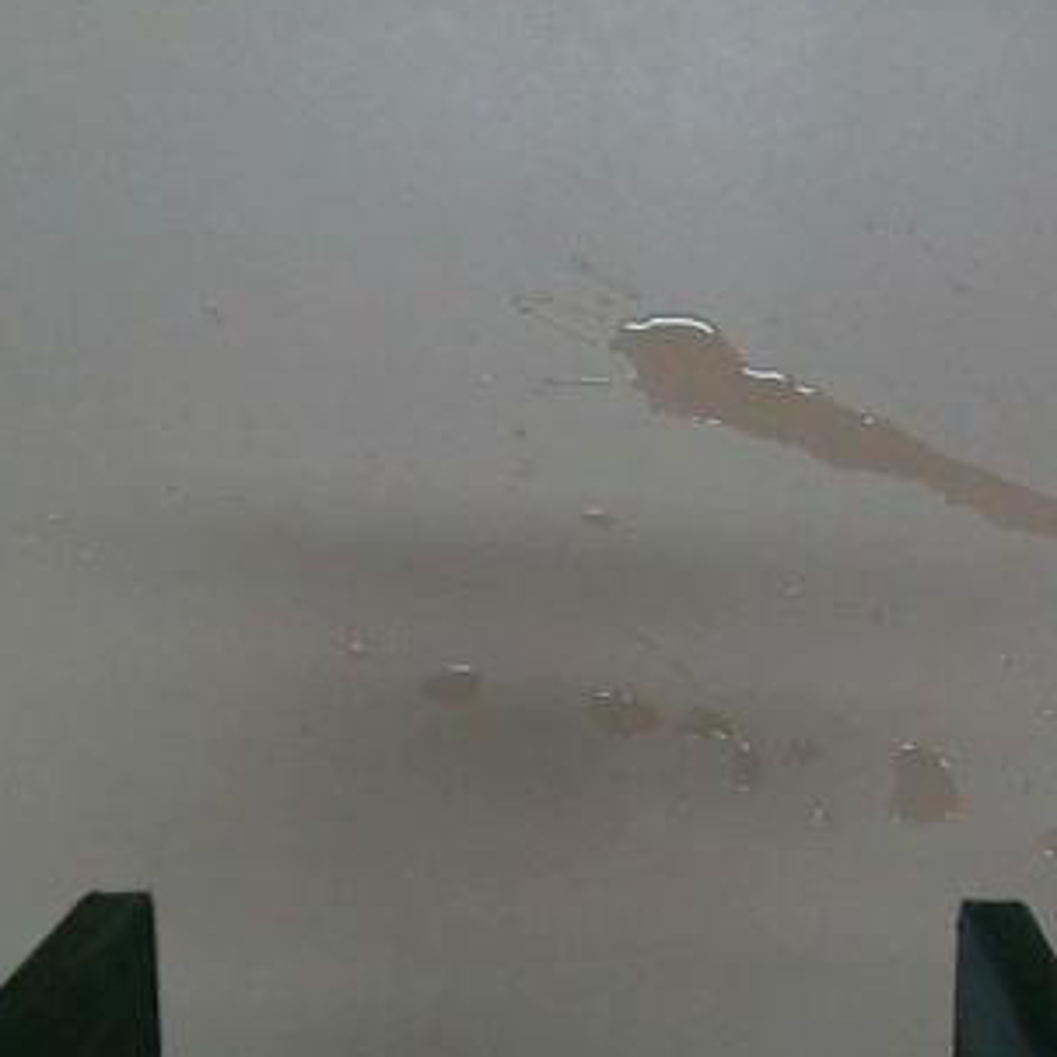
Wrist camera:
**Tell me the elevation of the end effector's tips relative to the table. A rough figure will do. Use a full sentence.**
The tool tip's height over the table is 16 inches.

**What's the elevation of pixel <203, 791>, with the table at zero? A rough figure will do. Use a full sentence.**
Relative to the table, the height of pixel <203, 791> is 0 inches.

